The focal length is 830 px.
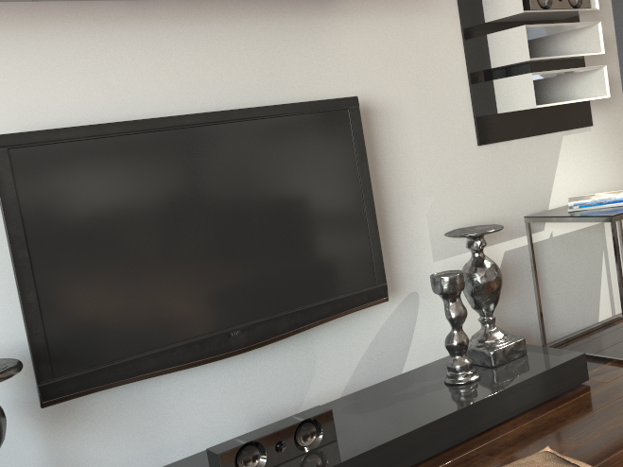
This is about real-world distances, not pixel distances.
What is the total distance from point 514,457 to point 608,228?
5.27 feet

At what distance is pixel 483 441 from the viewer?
2528 millimetres

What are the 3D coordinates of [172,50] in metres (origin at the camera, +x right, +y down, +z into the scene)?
(-0.41, -0.54, 2.57)

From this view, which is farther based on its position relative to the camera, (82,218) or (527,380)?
(527,380)

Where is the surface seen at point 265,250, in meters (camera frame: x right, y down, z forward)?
(-0.14, 0.05, 2.58)

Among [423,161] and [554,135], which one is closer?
[423,161]

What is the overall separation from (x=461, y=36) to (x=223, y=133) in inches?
45.4

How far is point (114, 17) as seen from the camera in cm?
248

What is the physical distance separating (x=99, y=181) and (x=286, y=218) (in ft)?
1.85

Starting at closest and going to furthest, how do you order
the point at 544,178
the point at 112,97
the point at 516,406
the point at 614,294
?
the point at 112,97
the point at 516,406
the point at 544,178
the point at 614,294

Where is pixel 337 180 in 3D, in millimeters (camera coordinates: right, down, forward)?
(86, -172, 2704)

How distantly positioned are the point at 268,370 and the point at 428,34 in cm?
135

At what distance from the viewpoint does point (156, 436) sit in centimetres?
256

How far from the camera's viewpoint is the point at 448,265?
10.3ft

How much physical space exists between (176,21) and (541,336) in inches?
72.8

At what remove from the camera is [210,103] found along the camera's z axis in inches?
103

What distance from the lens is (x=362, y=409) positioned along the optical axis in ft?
8.88

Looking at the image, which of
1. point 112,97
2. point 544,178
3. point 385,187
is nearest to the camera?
point 112,97

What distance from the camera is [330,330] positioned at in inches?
113

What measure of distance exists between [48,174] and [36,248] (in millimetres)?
189

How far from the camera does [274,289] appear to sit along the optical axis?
2594mm

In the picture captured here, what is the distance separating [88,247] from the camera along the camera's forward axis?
2317 millimetres

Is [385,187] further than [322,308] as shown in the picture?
Yes
